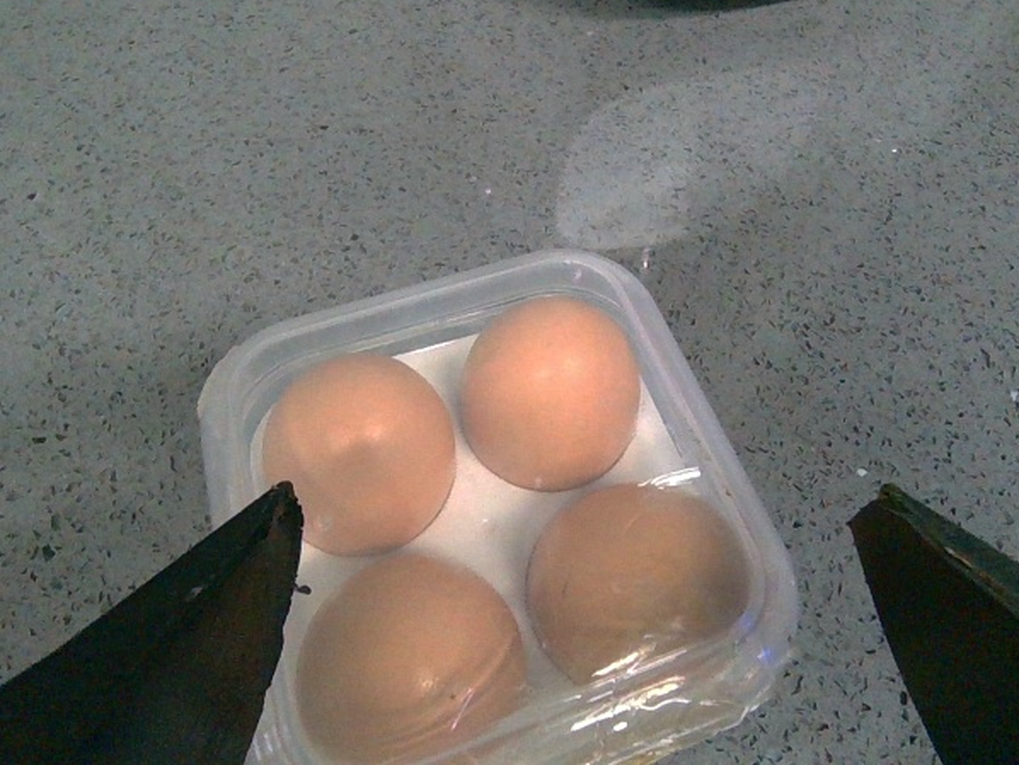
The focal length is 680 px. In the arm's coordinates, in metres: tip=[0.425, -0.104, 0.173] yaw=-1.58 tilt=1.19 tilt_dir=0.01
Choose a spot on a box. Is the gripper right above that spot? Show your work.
Box: pixel (644, 713)
Going straight down, the gripper lands at: (566, 583)
Offset right in the picture ≈ 0.014 m
Offset up in the picture ≈ -0.019 m
Picture right, in the arm's axes = (cos(yaw), sin(yaw)) = (cos(-1.58), sin(-1.58)) = (-0.009, -1.000)
Picture up, in the arm's axes = (-sin(yaw), cos(yaw)) = (1.000, -0.009)
Move = offset right × picture right + offset up × picture up = 0.014 × (-0.009, -1.000) + (-0.019) × (1.000, -0.009) = (-0.019, -0.014) m
New position = tip + move = (0.425, -0.104) + (-0.019, -0.014) = (0.406, -0.118) m
Distance to move = √((-0.019)² + (-0.014)²) = 0.024 m
Lined up (within 0.02 m)? 0.024 ≥ 0.02, so no
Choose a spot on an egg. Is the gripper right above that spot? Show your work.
Egg: pixel (360, 431)
Going straight down, the gripper lands at: (566, 583)
Offset right in the picture ≈ -0.039 m
Offset up in the picture ≈ 0.023 m
Picture right, in the arm's axes = (cos(yaw), sin(yaw)) = (cos(-1.58), sin(-1.58)) = (-0.009, -1.000)
Picture up, in the arm's axes = (-sin(yaw), cos(yaw)) = (1.000, -0.009)
Move = offset right × picture right + offset up × picture up = -0.039 × (-0.009, -1.000) + 0.023 × (1.000, -0.009) = (0.023, 0.039) m
New position = tip + move = (0.425, -0.104) + (0.023, 0.039) = (0.448, -0.065) m
Distance to move = √(0.023² + 0.039²) = 0.045 m
Lined up (within 0.02 m)? 0.045 ≥ 0.02, so no
